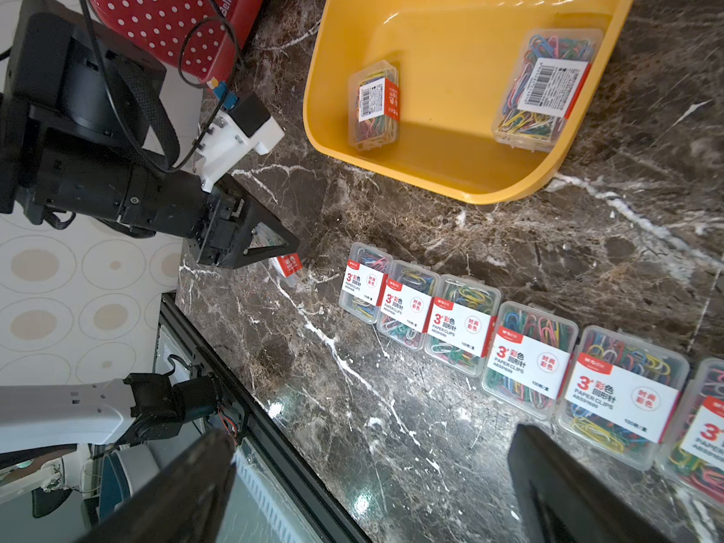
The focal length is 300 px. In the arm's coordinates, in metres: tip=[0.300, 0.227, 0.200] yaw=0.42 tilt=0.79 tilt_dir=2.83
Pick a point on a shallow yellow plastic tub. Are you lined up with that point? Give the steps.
Shallow yellow plastic tub: pixel (452, 44)
Where the gripper would land if it went straight down: (507, 349)
Gap right in the image ≈ -0.047 m
Gap up in the image ≈ 0.245 m
Image right, in the arm's axes = (cos(yaw), sin(yaw)) = (cos(0.42), sin(0.42)) = (0.913, 0.408)
Image up, in the arm's axes = (-sin(yaw), cos(yaw)) = (-0.408, 0.913)
Move = gap right × image right + gap up × image up = -0.047 × (0.913, 0.408) + 0.245 × (-0.408, 0.913) = (-0.143, 0.205) m
New position = tip + move = (0.300, 0.227) + (-0.143, 0.205) = (0.157, 0.432) m
Distance to move = √((-0.143)² + 0.205²) = 0.250 m
Lined up (within 0.02 m)? 0.250 ≥ 0.02, so no
